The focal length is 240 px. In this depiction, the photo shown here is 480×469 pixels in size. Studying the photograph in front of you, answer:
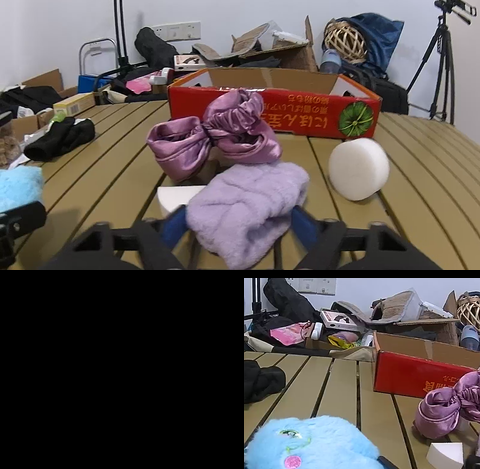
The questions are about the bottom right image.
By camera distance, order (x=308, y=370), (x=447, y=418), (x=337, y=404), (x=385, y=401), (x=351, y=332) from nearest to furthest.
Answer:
1. (x=447, y=418)
2. (x=337, y=404)
3. (x=385, y=401)
4. (x=308, y=370)
5. (x=351, y=332)

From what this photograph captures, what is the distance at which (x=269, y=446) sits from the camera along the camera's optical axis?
11.4 centimetres

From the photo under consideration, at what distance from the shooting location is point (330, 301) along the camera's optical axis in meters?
1.117

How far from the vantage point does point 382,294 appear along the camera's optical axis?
1114mm

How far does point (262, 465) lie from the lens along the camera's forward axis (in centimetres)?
10.6

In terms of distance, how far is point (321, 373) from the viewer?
0.481 m

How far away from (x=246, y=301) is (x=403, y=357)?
3.284 feet

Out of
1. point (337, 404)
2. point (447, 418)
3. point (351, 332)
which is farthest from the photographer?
point (351, 332)

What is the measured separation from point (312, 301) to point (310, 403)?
2.874 feet

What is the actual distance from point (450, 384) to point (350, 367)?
0.232 metres

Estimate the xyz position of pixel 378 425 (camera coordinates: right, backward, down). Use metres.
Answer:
(0.022, -0.311, 0.068)

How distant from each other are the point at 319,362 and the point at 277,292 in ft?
1.987

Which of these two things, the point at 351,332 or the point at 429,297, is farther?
the point at 429,297

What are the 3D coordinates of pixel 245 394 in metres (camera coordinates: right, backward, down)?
(-0.153, -0.288, 0.026)

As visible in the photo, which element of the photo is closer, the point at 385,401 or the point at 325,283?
the point at 385,401

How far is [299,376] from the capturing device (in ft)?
1.475

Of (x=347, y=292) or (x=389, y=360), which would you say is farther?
(x=347, y=292)

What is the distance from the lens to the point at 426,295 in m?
1.117

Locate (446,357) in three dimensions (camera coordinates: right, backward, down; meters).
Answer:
(0.232, -0.626, -0.047)

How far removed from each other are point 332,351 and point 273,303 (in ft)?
1.842

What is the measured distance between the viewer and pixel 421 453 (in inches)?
10.25

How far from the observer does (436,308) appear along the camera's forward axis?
2.597 ft

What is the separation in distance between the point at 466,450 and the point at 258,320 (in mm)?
784
